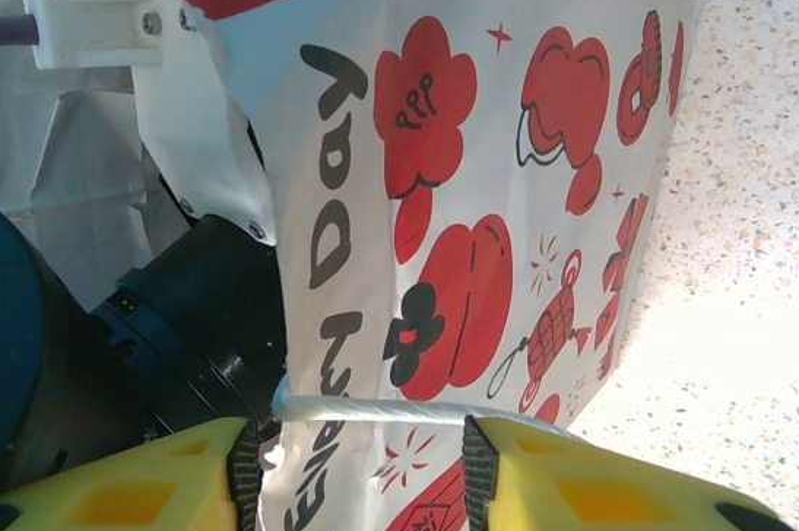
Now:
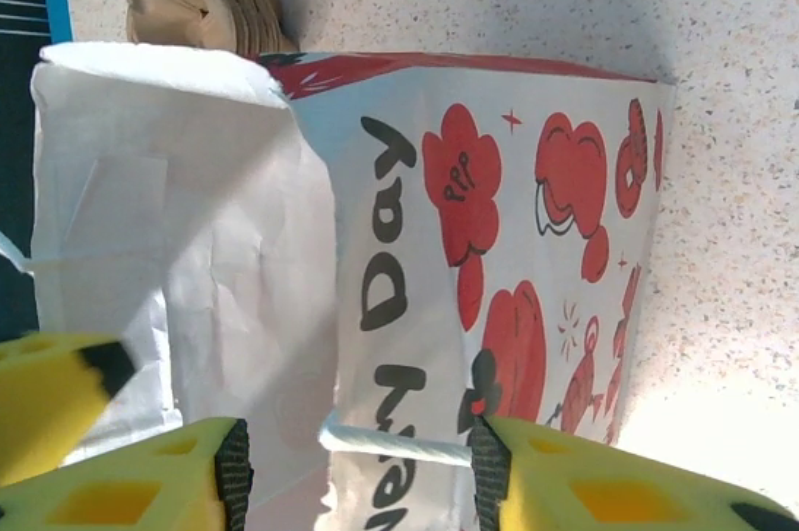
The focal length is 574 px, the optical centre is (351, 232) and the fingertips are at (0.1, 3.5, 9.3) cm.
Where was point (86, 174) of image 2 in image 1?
[48, 115]
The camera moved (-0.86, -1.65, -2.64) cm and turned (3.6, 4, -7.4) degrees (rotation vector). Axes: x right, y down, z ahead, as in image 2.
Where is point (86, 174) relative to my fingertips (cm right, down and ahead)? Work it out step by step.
Match in image 1: (48, 115)
Lens distortion: small
With the camera's turn undone = (48, 115) rotated by (-3.6, -4, 7.4) degrees = (15, 107)
Parallax in x = 15 - 86 = -71 px
Pixels from centre = 15 - 351 = -336 px
Depth = (focal length * move right - pixels from centre * move ahead) / parallax = (574 * (-0.86) - (-336) * (-2.64)) / (-71) = (-493.64 - 887.04) / (-71) = -1380.68 / (-71) = 19.4 cm
Right of the camera = (x - centre x) * depth / focal length = (86 - 351) * 19.4 / 574 = -9.0 cm
Down from the camera = (y - centre y) * depth / focal length = (174 - 232) * 19.4 / 574 = -2.0 cm
From the fingertips = (right, down, depth) - fingertips = (-9.0, -2.0, 19.4) - (0.1, 3.5, 9.3) = (-9.1, -5.5, 10.1) cm
Between the fingers? no
